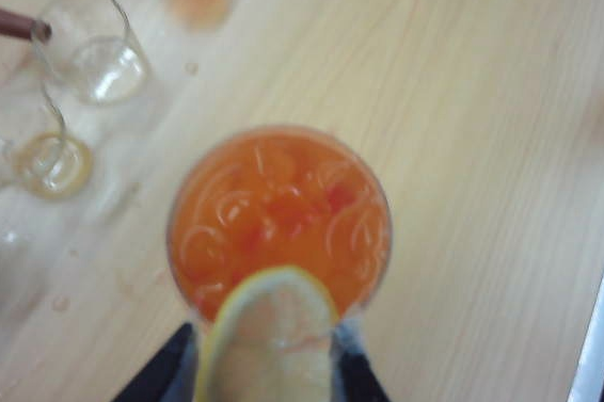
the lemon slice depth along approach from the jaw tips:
1.5 cm
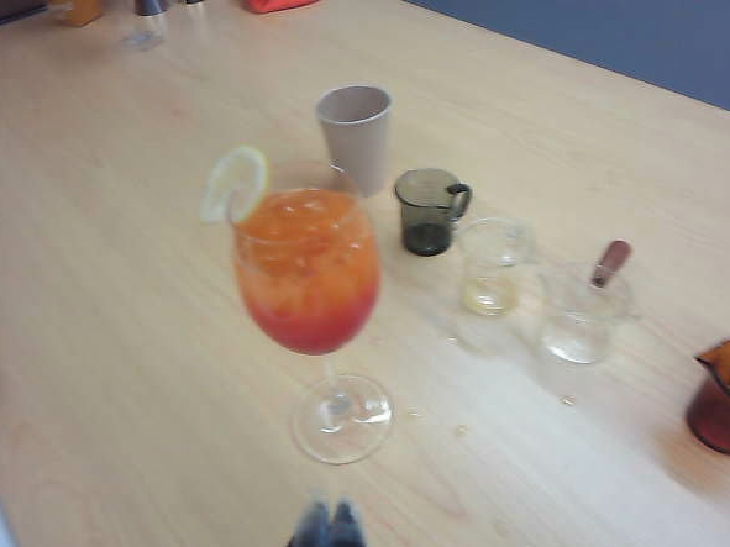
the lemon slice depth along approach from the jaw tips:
21.0 cm
